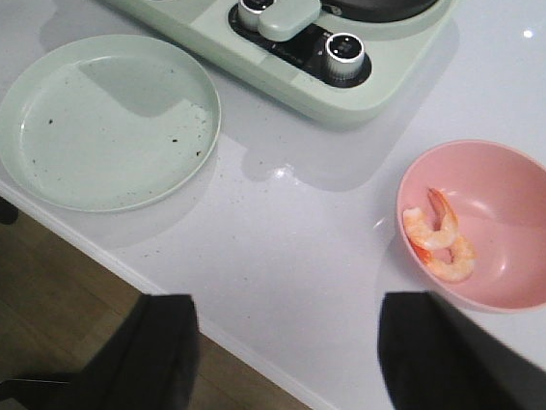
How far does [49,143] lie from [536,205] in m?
0.403

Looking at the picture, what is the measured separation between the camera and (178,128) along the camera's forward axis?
424mm

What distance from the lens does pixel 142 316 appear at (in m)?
0.100

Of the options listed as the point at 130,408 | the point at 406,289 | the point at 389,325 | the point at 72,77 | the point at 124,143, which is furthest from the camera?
the point at 72,77

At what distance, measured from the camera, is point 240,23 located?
405 mm

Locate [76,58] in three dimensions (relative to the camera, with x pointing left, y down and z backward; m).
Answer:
(0.183, -0.137, -0.446)

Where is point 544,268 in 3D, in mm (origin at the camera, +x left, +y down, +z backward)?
(-200, 47, -352)

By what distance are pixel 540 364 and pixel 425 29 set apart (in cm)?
28.8

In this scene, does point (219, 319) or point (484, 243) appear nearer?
point (219, 319)

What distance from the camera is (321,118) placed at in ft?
1.313

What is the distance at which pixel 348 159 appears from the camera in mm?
426

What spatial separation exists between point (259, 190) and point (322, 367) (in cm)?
15.1

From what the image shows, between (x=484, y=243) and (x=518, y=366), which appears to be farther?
(x=484, y=243)

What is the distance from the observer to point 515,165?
0.370 meters

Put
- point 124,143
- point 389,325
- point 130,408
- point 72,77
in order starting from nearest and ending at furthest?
point 130,408 < point 389,325 < point 124,143 < point 72,77

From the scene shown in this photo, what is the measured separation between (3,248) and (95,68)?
0.970m

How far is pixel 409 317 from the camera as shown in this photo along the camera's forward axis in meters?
0.100

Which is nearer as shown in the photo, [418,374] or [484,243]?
[418,374]

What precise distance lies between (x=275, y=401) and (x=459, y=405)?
106.2cm

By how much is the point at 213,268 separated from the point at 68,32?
28.8 cm

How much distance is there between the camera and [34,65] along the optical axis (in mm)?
426

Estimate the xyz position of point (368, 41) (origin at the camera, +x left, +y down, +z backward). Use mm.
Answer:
(-82, -141, -409)

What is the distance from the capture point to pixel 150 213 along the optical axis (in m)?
0.392
